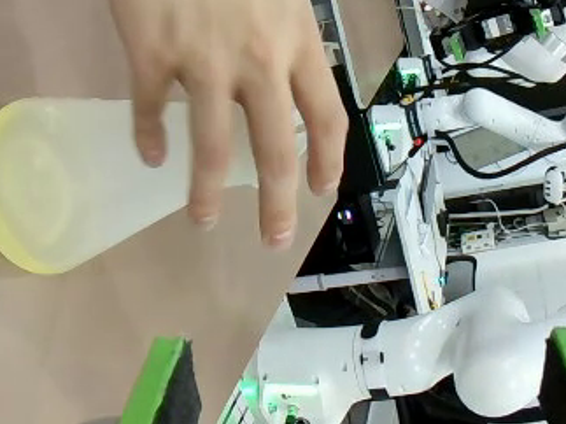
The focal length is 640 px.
| the surface at [312, 361] depth from viewpoint | 89.1 cm |
| which farther the surface at [202, 339] or the surface at [42, 70] | the surface at [202, 339] |
| proximity winner the surface at [375, 228] vs the surface at [216, 235] | the surface at [216, 235] |
| the surface at [27, 86] camera depth | 37.7 cm |
| depth to the surface at [381, 97] | 231.5 cm |
